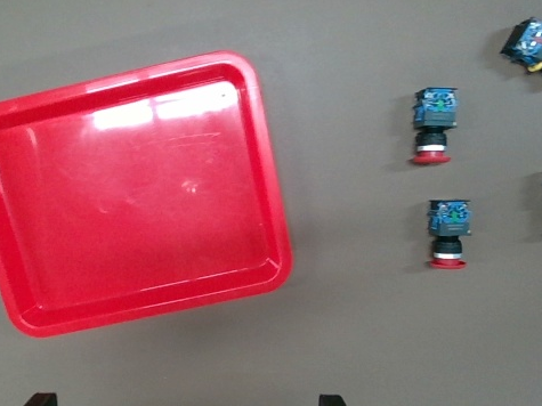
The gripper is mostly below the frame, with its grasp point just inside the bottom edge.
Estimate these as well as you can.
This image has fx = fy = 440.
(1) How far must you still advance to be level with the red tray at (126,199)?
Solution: About 0.349 metres along the axis.
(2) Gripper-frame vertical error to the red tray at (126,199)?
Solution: It's 0.076 metres up.
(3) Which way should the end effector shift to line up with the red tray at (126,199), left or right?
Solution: The red tray at (126,199)? left.
